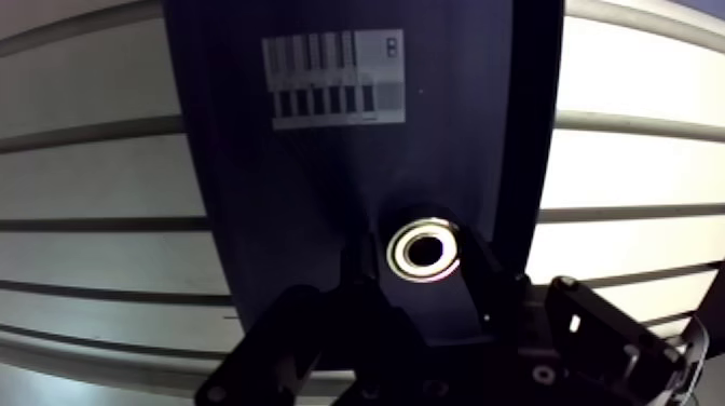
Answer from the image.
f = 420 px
range to the surface at [448, 125]	15.5 cm
d(the surface at [83, 310], the bearing near [423, 249])	21.2 cm
the slotted table near [98, 162] z-depth	16.8 cm
the surface at [50, 247] depth estimate	19.4 cm
measured depth of the dark housing near [282, 194]	16.9 cm
